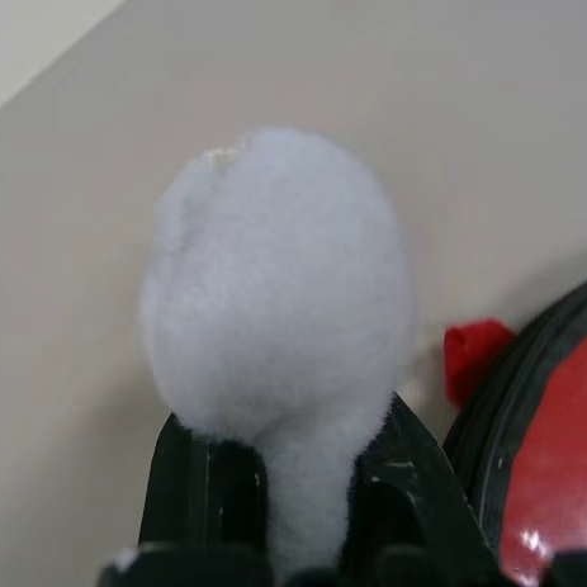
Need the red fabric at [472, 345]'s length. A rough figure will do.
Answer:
0.02 metres.
